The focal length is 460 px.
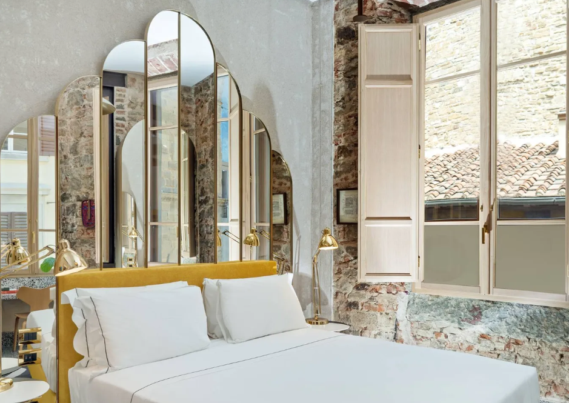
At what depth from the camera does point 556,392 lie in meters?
3.23

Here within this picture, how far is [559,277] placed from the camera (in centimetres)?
329

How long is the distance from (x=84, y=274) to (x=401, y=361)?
70.4 inches

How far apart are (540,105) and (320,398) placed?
109 inches

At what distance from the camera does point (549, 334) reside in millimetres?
3287

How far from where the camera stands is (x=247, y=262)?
3554mm

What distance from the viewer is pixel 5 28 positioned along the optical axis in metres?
2.46

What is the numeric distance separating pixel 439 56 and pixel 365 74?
0.66 meters

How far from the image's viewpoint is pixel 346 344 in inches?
110

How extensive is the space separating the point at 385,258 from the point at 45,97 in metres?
2.74

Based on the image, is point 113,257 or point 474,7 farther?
point 474,7

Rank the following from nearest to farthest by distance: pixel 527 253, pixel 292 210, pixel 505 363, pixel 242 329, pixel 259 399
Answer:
1. pixel 259 399
2. pixel 505 363
3. pixel 242 329
4. pixel 527 253
5. pixel 292 210

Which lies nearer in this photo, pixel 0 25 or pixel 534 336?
pixel 0 25

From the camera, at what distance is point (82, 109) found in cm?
270

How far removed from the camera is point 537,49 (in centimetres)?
342

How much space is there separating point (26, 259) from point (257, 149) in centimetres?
191

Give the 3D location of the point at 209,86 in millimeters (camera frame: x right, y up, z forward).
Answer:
(-547, 840, 3394)

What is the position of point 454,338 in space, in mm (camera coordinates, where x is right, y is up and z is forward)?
(1381, -1111, 3773)

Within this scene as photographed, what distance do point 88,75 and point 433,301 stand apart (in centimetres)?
315

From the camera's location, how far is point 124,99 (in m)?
2.91

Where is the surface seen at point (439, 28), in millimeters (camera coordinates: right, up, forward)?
(1324, 1474, 3956)

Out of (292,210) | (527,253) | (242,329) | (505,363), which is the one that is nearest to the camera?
(505,363)

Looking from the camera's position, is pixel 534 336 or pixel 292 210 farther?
pixel 292 210
